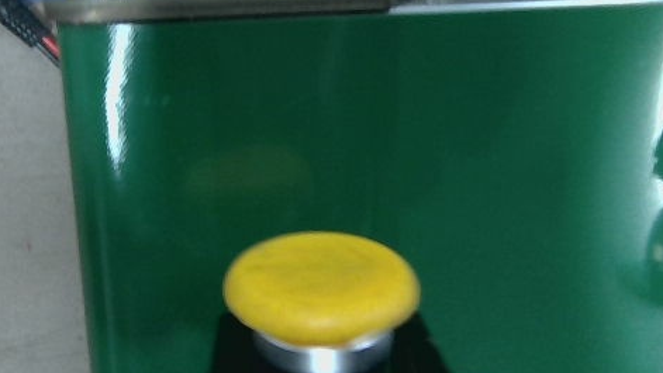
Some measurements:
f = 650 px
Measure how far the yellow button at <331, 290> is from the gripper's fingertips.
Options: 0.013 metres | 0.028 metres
0.028 metres

